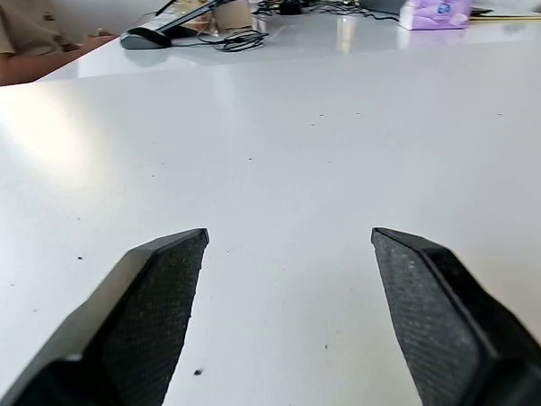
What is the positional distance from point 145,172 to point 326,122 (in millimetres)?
150

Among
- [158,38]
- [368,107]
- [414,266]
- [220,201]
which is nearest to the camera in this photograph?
[414,266]

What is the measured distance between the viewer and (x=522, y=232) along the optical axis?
0.125 meters

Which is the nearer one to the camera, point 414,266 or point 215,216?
point 414,266

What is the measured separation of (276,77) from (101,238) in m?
0.287

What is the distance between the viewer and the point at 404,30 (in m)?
0.568

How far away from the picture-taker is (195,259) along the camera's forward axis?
9.0cm

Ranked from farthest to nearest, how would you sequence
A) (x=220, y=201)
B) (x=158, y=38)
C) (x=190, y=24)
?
(x=190, y=24)
(x=158, y=38)
(x=220, y=201)

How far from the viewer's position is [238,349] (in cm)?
9.4

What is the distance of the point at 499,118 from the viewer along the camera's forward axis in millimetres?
221

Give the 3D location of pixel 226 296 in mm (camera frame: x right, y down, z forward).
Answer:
(-18, 39, 112)

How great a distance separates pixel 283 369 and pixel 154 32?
0.665m

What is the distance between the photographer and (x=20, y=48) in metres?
0.865

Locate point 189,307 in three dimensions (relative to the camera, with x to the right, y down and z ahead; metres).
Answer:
(-0.025, 0.032, 0.083)

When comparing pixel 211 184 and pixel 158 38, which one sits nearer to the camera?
pixel 211 184

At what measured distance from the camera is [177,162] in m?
0.203

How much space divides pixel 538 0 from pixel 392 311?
4.050 ft

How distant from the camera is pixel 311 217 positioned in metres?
0.145

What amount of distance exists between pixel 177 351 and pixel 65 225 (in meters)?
0.123

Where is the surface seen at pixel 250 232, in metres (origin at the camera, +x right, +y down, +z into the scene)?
(-0.010, 0.015, 0.140)

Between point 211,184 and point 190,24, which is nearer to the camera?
point 211,184

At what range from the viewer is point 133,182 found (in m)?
0.185
